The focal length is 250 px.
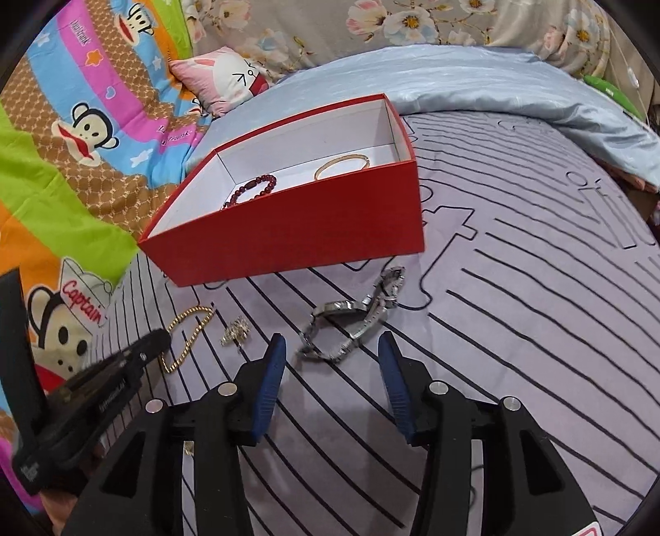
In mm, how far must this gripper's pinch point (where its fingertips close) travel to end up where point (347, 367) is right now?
15

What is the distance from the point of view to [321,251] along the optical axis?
168mm

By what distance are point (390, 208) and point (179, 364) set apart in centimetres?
18.8

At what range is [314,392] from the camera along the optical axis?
0.422 ft

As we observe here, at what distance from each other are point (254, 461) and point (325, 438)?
4.4cm

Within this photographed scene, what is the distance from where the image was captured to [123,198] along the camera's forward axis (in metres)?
0.365

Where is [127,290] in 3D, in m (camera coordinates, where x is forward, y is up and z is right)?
(0.264, -0.018, -0.275)

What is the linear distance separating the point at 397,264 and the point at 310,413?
10.5cm

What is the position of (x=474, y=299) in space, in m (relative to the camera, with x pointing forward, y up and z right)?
(0.129, -0.012, 0.081)

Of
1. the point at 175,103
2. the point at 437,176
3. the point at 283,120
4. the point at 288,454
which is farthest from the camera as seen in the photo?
the point at 175,103

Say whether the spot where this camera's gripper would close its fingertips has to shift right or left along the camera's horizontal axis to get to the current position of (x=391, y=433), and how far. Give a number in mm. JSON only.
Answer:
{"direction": "right", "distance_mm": 27}

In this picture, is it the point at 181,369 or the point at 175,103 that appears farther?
the point at 175,103

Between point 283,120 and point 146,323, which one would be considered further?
point 283,120

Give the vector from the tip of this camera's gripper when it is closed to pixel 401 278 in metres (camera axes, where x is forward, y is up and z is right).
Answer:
(0.019, 0.036, 0.040)

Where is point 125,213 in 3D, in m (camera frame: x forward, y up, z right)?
(0.380, 0.130, -0.416)

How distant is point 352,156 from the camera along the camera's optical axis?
10.61 inches

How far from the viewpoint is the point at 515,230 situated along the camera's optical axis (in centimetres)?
14.5

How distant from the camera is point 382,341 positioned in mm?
111

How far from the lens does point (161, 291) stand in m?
0.233

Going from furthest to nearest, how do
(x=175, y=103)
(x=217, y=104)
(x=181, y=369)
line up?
(x=217, y=104), (x=175, y=103), (x=181, y=369)

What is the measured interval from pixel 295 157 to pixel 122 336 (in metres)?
0.301

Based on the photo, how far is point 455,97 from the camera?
0.276 m

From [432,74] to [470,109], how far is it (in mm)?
210

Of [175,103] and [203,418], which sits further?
[175,103]

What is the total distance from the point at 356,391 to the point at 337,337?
3.5cm

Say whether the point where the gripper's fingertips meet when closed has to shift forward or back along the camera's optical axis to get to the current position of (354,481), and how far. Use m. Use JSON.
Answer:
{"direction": "back", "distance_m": 0.037}

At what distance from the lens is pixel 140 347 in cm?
14.6
